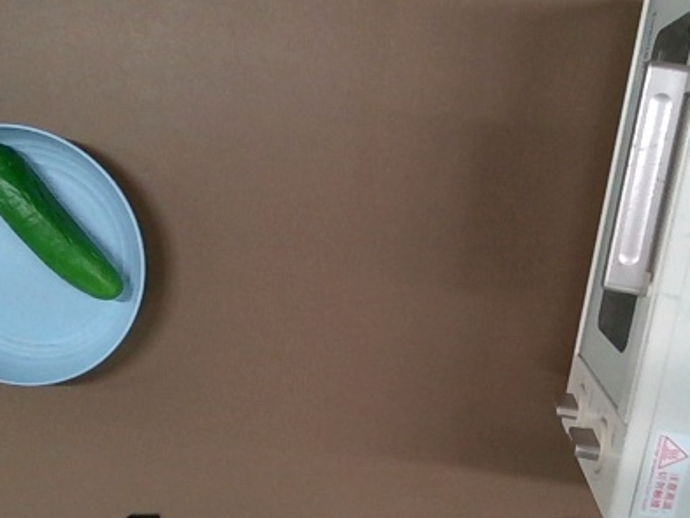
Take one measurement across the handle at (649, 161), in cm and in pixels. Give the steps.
True size ≈ 13.2 cm
Edges: (621, 290), (671, 64)
Size in pixels = sqrt((671 - 621)^2 + (290 - 64)^2) = 231 px
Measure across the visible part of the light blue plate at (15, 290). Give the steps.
True size ≈ 22.5 cm
Edges: (15, 125), (15, 383)
Size in pixels = 383 - 125 = 258 px
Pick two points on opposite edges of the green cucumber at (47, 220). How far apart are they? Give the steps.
True size ≈ 4.1 cm
Edges: (24, 241), (64, 207)
Size in pixels = sqrt((64 - 24)^2 + (241 - 207)^2) = 52 px
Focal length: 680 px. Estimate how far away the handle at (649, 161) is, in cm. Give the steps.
Distance from the camera = focal length * true size / size in pixels = 680 * 13.2 / 231 = 38.9 cm
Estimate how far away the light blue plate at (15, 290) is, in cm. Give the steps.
Distance from the camera = focal length * true size / size in pixels = 680 * 22.5 / 258 = 59.3 cm
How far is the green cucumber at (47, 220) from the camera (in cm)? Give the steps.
Distance from the camera = focal length * true size / size in pixels = 680 * 4.1 / 52 = 53.6 cm
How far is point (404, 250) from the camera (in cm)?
59.0
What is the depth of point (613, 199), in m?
0.54
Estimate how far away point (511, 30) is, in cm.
55.5
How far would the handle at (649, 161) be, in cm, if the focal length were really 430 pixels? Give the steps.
Distance from the camera = focal length * true size / size in pixels = 430 * 13.2 / 231 = 24.6 cm
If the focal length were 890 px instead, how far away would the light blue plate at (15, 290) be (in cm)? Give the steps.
Distance from the camera = focal length * true size / size in pixels = 890 * 22.5 / 258 = 77.6 cm
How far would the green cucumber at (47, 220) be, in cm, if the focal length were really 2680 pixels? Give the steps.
Distance from the camera = focal length * true size / size in pixels = 2680 * 4.1 / 52 = 211.3 cm
